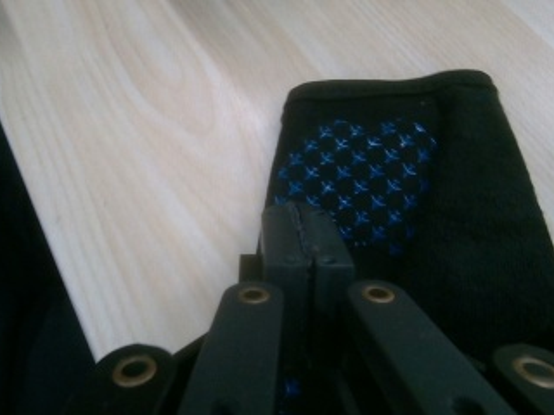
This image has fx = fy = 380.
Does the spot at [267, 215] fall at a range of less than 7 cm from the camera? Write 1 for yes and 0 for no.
0

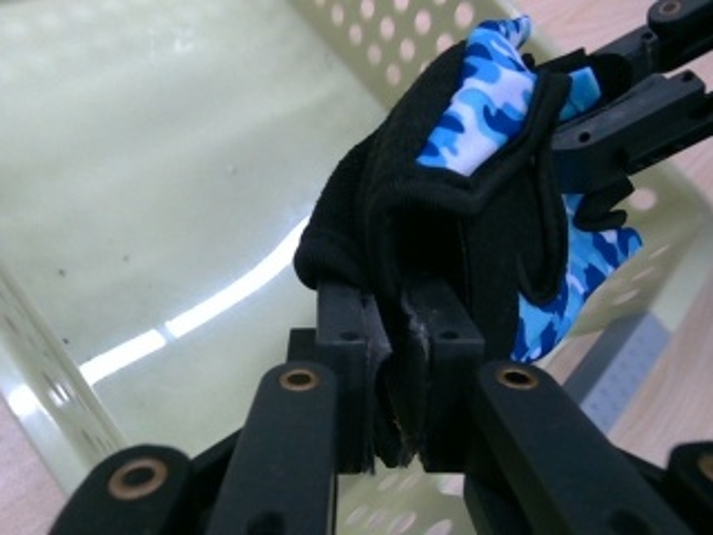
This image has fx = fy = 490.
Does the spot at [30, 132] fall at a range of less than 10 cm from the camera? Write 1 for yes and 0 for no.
0

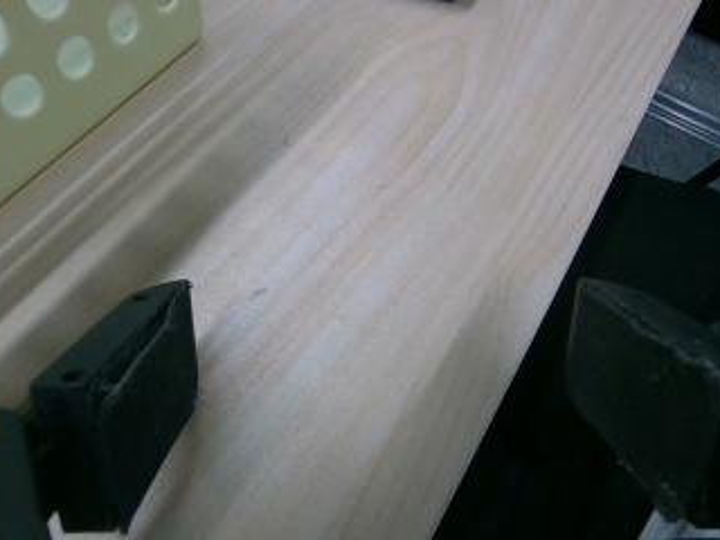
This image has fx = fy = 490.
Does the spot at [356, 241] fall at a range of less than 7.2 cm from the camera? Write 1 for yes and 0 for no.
0

